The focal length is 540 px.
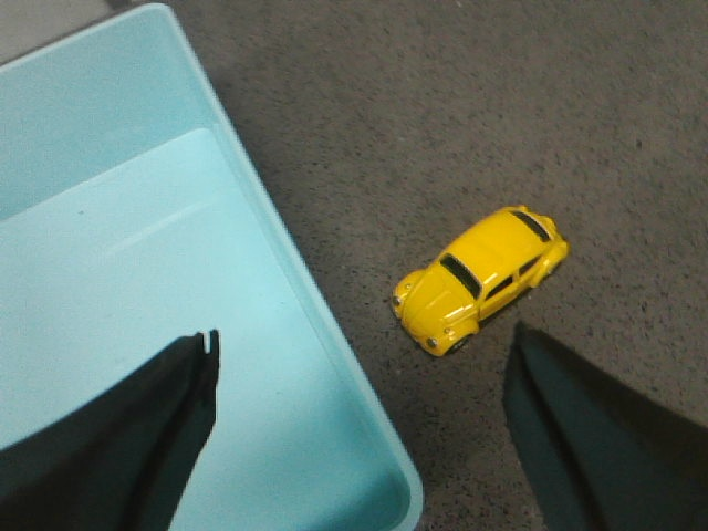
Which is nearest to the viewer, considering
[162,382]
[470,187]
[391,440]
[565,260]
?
[162,382]

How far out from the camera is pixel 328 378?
1.005ft

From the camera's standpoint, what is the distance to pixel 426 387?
300mm

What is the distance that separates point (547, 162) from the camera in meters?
0.361

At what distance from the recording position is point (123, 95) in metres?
0.362

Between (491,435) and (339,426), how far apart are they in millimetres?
80

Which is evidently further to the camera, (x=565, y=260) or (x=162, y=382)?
(x=565, y=260)

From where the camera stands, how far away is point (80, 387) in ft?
1.063

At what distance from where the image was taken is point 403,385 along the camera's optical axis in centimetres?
30.2

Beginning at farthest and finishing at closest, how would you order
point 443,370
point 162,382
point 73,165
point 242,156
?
point 73,165 > point 443,370 > point 242,156 > point 162,382

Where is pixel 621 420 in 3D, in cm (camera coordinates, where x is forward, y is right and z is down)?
(7.4, 3.6, 2.4)

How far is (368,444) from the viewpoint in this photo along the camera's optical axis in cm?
28.7

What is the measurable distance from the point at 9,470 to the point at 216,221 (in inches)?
12.31

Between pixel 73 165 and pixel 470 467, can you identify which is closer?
pixel 470 467

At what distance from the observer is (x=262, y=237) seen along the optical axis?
358 millimetres

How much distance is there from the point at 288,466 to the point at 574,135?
276 millimetres

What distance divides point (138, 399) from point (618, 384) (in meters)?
0.074

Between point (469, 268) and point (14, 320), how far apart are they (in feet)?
0.952

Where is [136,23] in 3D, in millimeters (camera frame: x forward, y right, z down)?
(330, -131, -131)

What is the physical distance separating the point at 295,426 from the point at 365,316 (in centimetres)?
7.3

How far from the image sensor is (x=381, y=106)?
0.406 meters

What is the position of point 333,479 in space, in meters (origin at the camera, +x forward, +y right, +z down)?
(0.280, -0.011, 0.123)

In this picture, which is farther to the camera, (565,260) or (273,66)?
(273,66)
